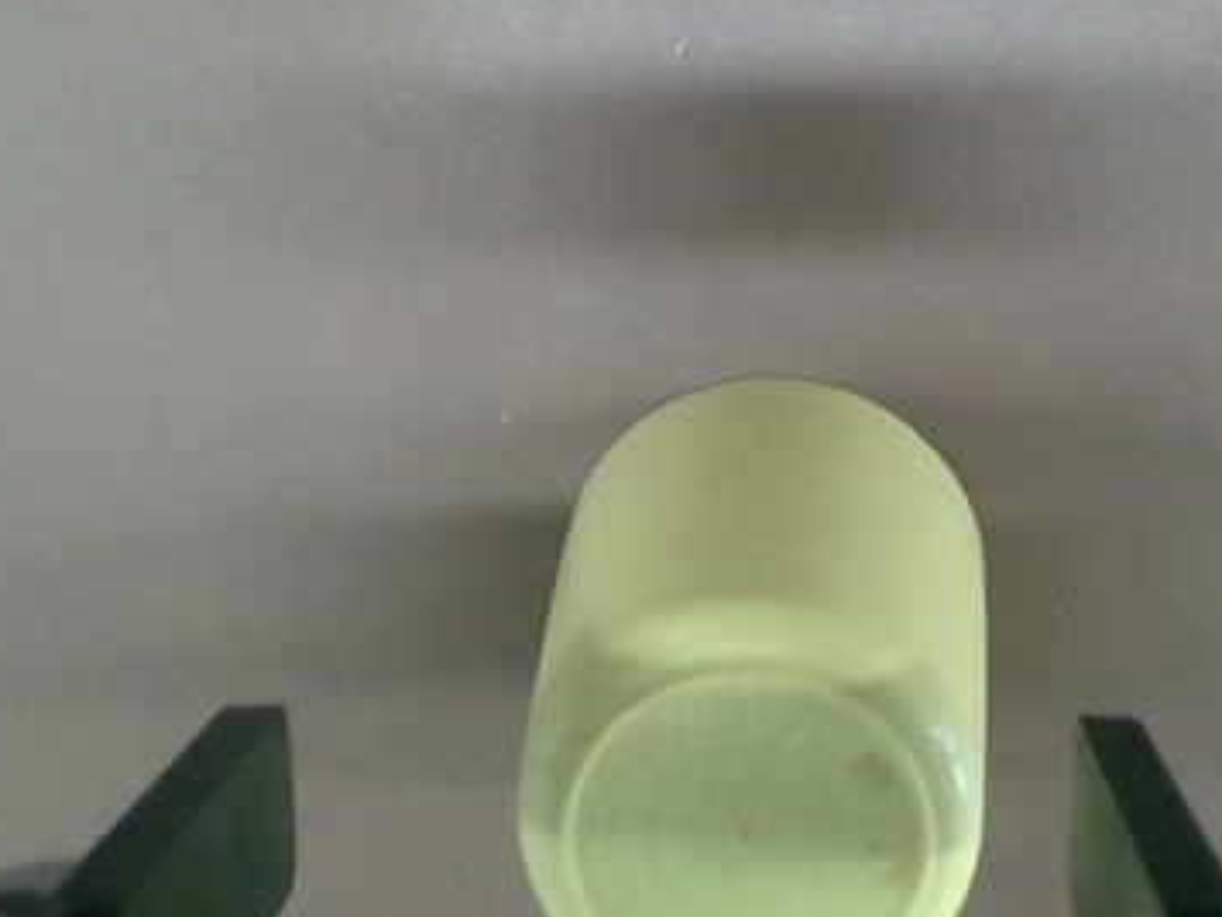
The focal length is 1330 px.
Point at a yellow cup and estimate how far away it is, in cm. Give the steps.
Location: (750, 805)
Edges: (533, 705), (983, 705)
Apparent size = 983 − 533 = 450 px
Real size ≈ 5.6 cm
Distance = focal length × real size ÷ apparent size = 1330 × 5.6 ÷ 450 = 16.6 cm
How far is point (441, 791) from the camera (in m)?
0.248
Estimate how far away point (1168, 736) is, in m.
0.241
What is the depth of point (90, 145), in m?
0.234
